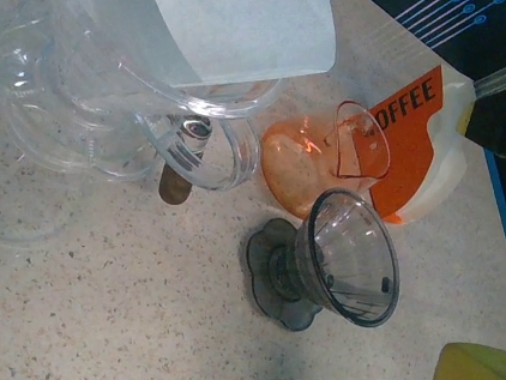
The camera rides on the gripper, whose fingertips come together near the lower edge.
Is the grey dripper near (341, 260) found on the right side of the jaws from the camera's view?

Yes

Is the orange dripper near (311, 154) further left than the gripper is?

No

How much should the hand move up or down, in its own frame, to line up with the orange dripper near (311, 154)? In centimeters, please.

11.3 centimeters down

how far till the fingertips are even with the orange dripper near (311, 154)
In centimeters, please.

Roughly 39.3 centimeters

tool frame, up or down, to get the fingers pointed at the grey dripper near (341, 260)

Down

